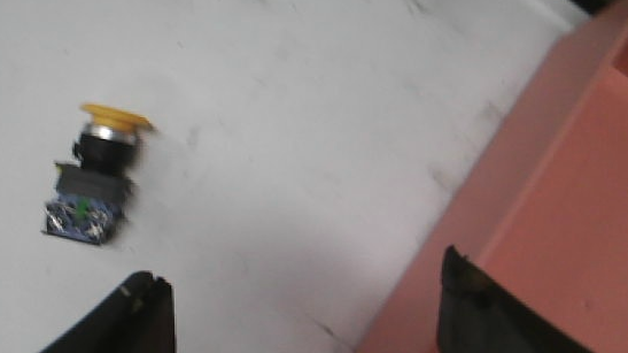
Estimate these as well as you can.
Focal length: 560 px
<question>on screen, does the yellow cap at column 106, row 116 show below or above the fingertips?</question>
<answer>Above.</answer>
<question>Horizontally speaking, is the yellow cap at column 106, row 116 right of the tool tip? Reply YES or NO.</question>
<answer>NO.</answer>
